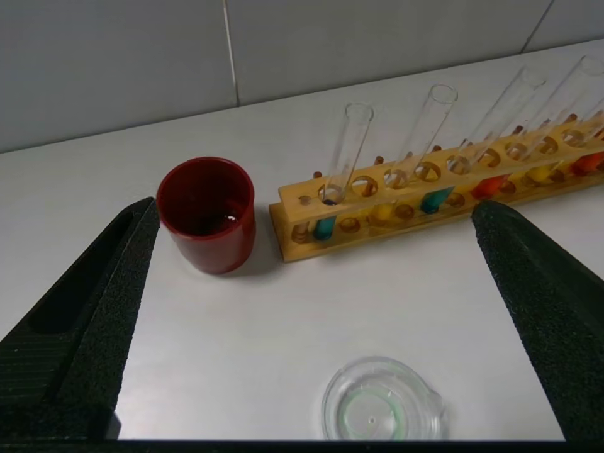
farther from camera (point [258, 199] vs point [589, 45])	Point [589, 45]
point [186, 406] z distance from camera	34.3 cm
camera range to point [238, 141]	48.0 cm
